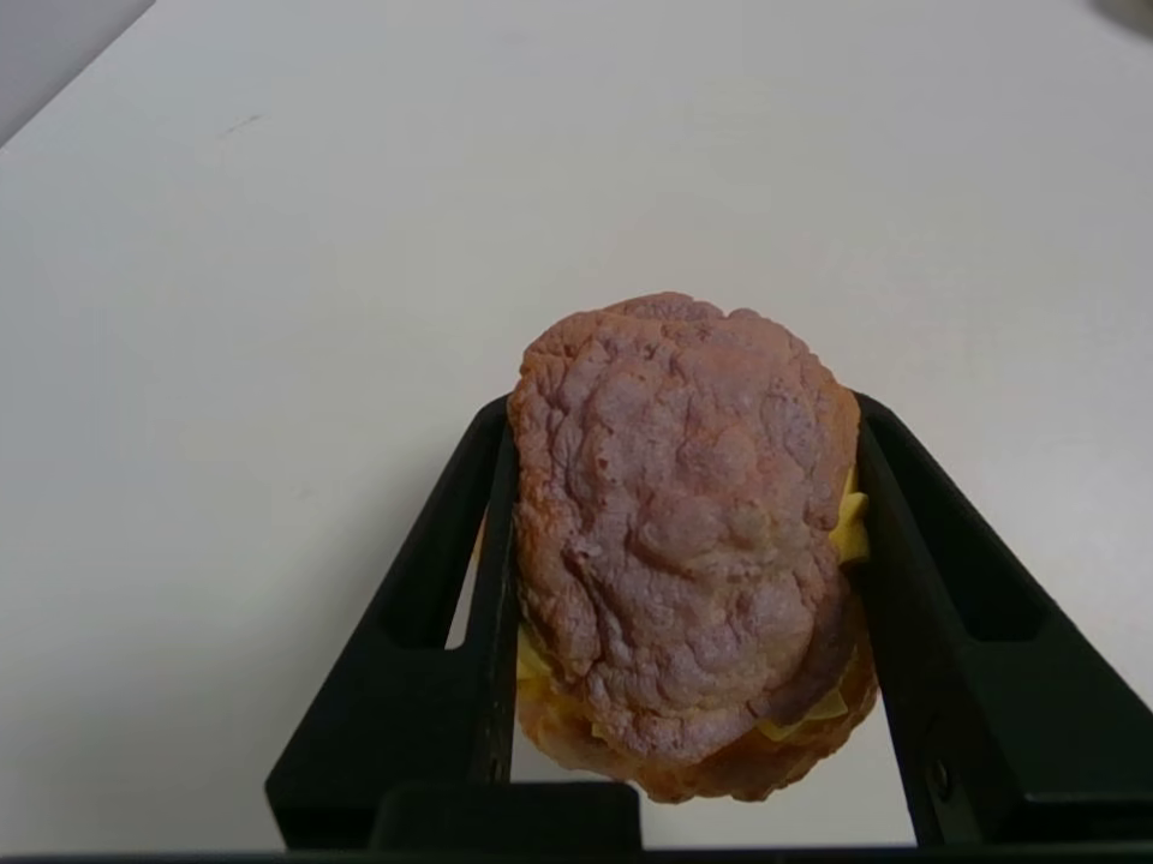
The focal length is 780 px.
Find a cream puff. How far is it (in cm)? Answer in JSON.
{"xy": [683, 541], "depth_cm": 8.9}
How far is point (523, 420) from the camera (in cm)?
10.3
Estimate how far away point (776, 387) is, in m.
0.098
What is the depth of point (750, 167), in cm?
21.9
